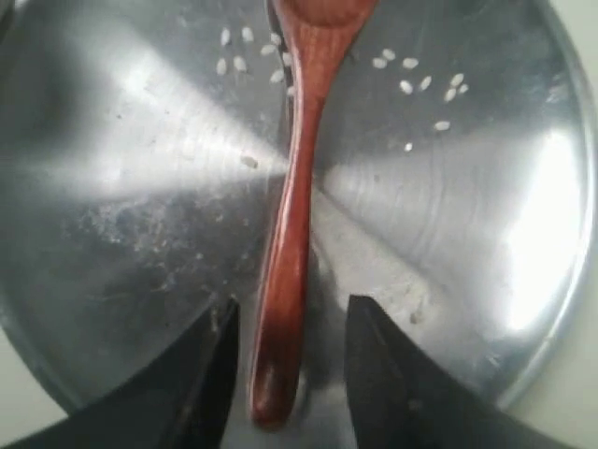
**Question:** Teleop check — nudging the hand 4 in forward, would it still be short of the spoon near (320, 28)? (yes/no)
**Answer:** No

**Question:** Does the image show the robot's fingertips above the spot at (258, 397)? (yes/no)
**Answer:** Yes

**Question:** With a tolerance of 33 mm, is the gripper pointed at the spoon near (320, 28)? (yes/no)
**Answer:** No

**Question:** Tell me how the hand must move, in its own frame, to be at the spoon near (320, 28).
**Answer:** Right: 0.3 in, up: 2.9 in, forward: 1.8 in

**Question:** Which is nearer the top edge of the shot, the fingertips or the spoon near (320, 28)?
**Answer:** The spoon near (320, 28)

